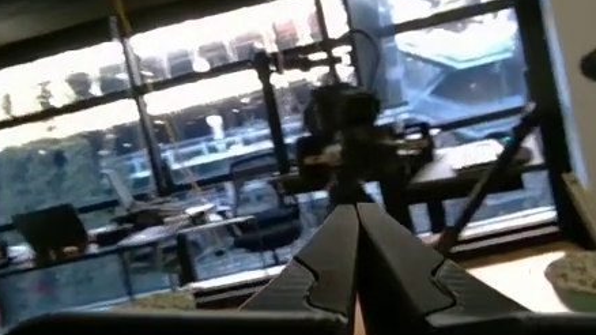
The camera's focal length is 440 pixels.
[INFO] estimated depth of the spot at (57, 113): 343 cm
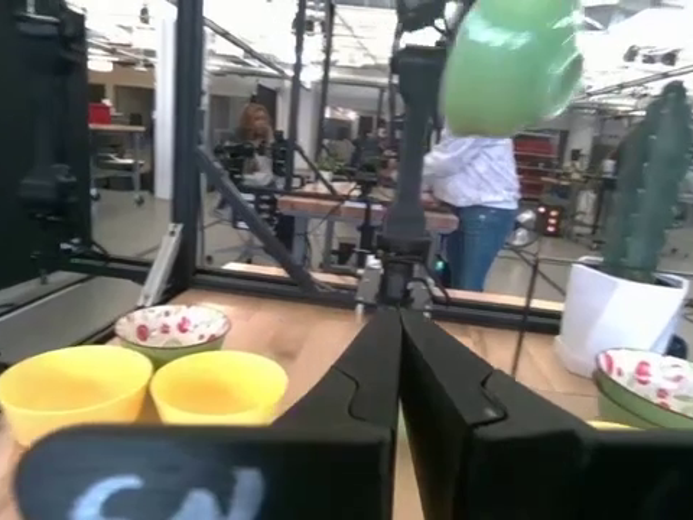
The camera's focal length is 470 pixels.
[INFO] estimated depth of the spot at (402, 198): 70 cm
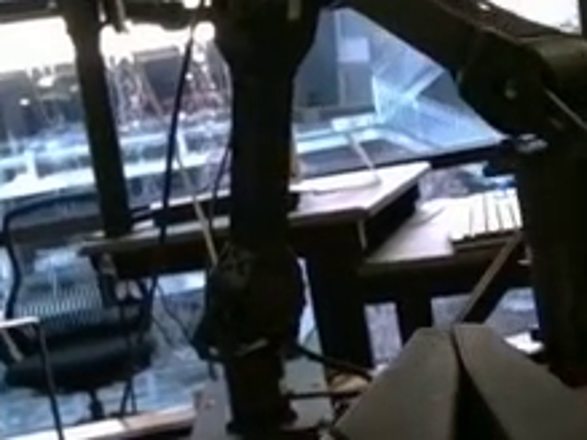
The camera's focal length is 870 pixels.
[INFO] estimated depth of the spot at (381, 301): 122 cm
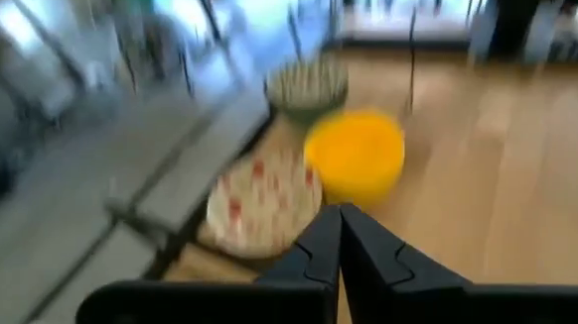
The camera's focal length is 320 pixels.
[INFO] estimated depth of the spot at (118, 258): 154 cm
